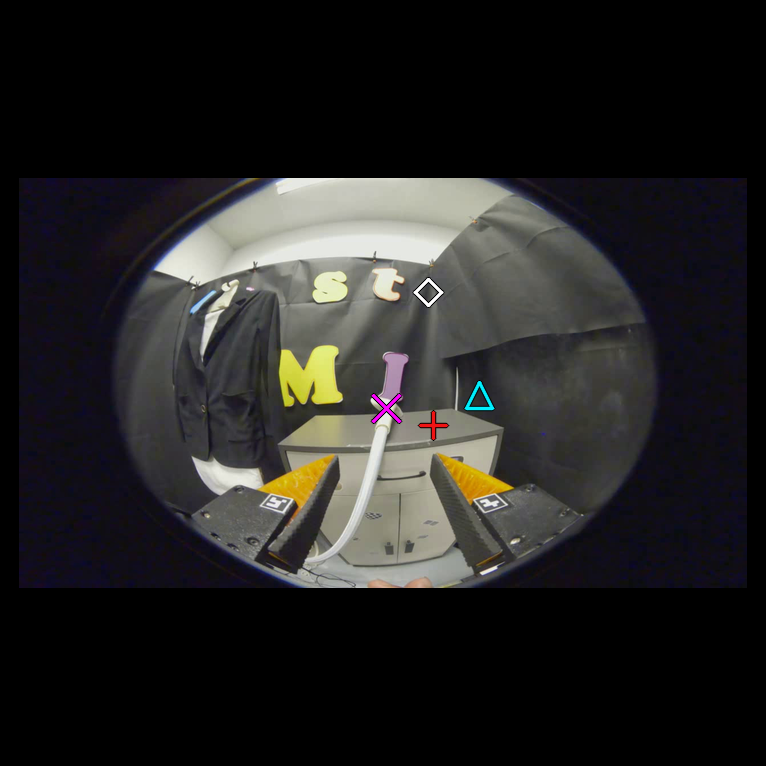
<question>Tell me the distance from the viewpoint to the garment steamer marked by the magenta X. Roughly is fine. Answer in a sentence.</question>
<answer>Its depth is about 19in.</answer>
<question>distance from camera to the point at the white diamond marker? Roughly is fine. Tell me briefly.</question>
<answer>37in from the camera.</answer>
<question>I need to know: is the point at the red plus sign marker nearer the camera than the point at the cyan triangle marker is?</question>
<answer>Yes</answer>
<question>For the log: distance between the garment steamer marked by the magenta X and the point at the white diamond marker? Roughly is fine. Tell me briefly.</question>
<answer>Somewhere around 34in.</answer>
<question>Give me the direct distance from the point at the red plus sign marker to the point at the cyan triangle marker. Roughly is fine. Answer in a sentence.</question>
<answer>They're about 17in apart.</answer>
